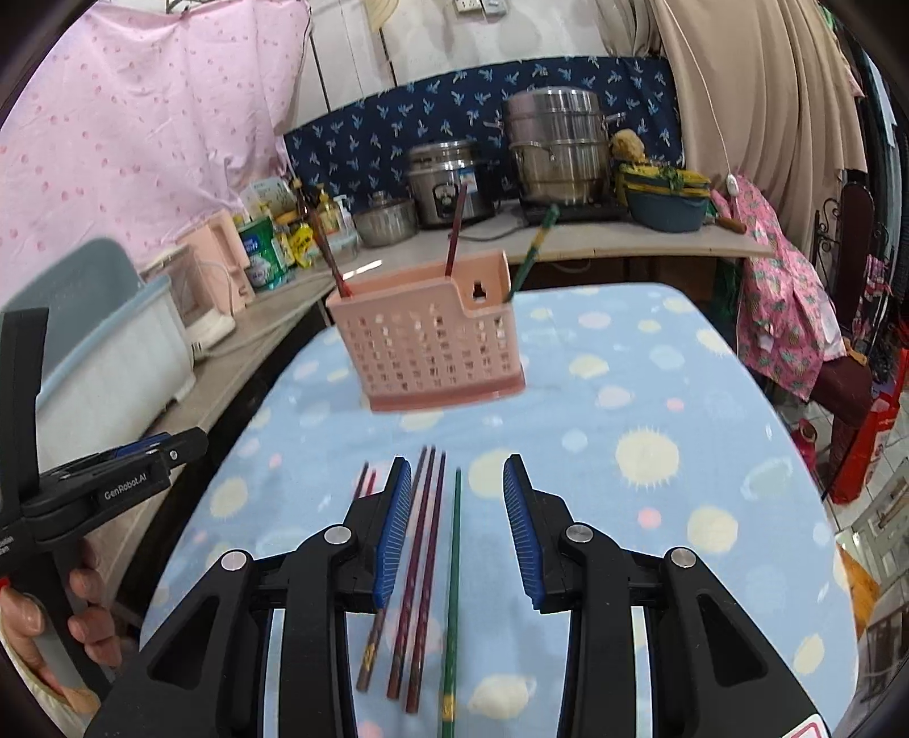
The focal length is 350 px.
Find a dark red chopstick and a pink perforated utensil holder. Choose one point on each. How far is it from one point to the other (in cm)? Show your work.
Dark red chopstick: at (421, 644), depth ~ 19.4 cm
Pink perforated utensil holder: at (427, 339), depth ~ 34.9 cm
Difference across the image ~ 22.5 cm
Depth difference = 34.9 - 19.4 = 15.5 cm
Total distance = sqrt(difference across the image**2 + depth difference**2) = sqrt(22.5**2 + 15.5**2) = 27.3 cm
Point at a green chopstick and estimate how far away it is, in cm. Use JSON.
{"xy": [449, 677], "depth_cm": 17.1}
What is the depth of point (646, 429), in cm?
30.2
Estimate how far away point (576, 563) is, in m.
0.069
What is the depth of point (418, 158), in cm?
84.2
